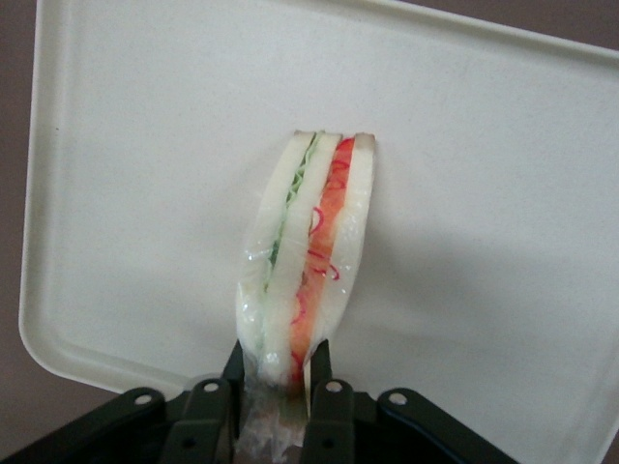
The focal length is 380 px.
Prompt: What's the depth of the cream tray at (465, 175) in this frame? Tell me briefly.
Response: 21 cm from the camera.

Prompt: What's the depth of pixel (515, 223) in this frame? Tell me briefly.
Response: 21 cm from the camera.

Prompt: What's the depth of the sandwich at (308, 253) in this frame? Tell me briefly.
Response: 15 cm from the camera.

Prompt: What's the depth of pixel (392, 91) in this frame? Tell me briefly.
Response: 20 cm from the camera.

Prompt: What's the depth of pixel (166, 419) in this frame? Tell me briefly.
Response: 11 cm from the camera.

Prompt: What's the depth of pixel (75, 81) in this frame? Tell me briefly.
Response: 22 cm from the camera.

Prompt: What's the distance from my viewpoint to pixel (472, 387)? Tell me briefly.
Response: Approximately 23 cm.

